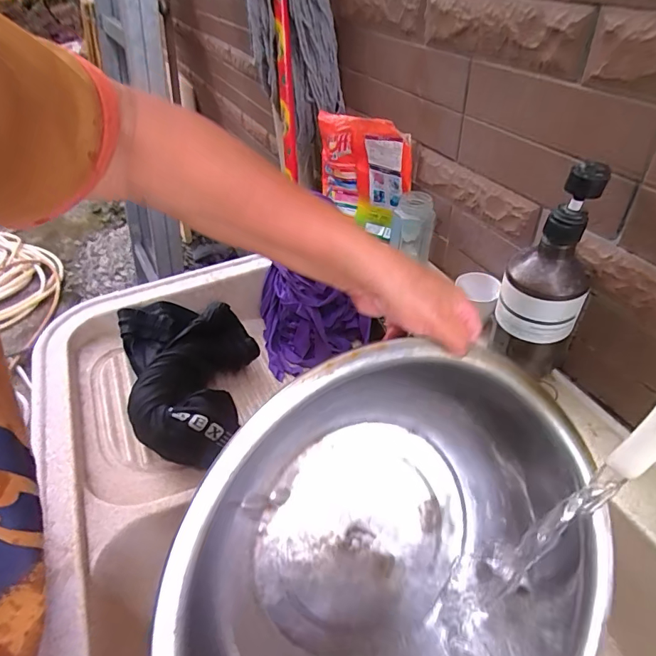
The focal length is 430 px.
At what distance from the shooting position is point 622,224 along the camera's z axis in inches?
16.42

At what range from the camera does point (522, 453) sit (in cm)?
43.7

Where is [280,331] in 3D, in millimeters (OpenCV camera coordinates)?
(-79, 5, 726)

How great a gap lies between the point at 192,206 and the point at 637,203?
392 mm

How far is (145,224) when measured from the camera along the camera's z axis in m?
1.505

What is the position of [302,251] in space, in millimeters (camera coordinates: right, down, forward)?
(-20, -58, 331)

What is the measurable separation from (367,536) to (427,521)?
0.072m

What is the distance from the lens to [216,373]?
24.80 inches

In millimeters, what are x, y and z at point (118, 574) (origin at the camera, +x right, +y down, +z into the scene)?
(-206, 242, 427)

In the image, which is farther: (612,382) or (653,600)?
(612,382)

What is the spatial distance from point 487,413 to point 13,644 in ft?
1.331

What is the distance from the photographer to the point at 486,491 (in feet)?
1.605

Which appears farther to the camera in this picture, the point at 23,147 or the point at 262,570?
the point at 262,570

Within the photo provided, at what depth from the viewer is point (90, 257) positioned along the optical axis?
2050mm

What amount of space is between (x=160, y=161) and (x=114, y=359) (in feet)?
1.357

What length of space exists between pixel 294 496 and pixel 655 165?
0.446m

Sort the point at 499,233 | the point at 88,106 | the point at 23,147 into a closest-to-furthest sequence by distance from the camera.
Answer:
the point at 23,147 < the point at 88,106 < the point at 499,233

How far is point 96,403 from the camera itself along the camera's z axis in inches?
22.13

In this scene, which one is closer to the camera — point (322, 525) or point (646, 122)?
point (646, 122)

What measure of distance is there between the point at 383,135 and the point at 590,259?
35.9cm

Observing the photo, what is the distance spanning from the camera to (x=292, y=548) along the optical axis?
436mm

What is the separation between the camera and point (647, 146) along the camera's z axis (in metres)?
0.374

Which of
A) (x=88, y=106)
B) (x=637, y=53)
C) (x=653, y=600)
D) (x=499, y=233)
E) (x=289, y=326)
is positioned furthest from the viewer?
(x=289, y=326)
